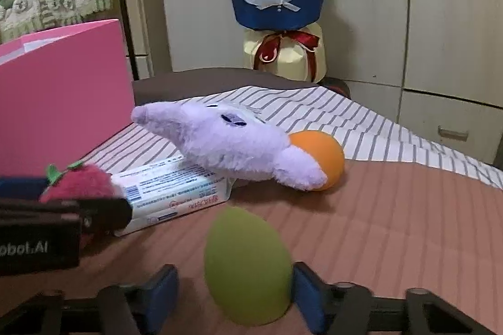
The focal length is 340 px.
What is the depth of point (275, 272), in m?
0.136
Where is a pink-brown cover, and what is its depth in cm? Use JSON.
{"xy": [409, 238], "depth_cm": 18.6}
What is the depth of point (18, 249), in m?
0.101
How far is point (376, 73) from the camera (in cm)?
82.9
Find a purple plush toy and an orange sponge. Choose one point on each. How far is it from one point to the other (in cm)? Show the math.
Purple plush toy: pixel (228, 143), depth ≈ 18.6 cm
Orange sponge: pixel (319, 152), depth ≈ 20.1 cm
Difference in the image plane ≈ 5.5 cm
Depth difference = 20.1 - 18.6 = 1.5 cm
Distance = √(difference in the image plane² + depth difference²) = √(5.5² + 1.5²) = 5.7 cm
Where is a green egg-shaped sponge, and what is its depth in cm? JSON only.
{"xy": [249, 267], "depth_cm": 13.4}
